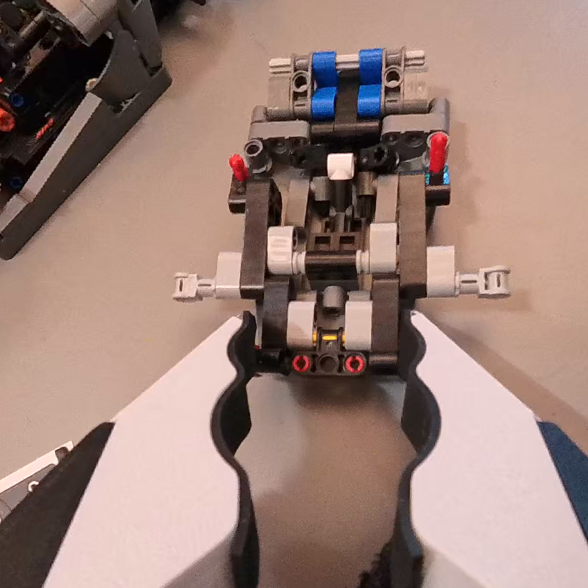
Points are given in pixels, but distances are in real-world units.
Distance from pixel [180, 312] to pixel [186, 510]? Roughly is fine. ~0.12 m
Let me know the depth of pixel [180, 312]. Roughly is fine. ~0.18 m
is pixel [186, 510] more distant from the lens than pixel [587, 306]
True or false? False
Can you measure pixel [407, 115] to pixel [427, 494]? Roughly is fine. ~0.14 m
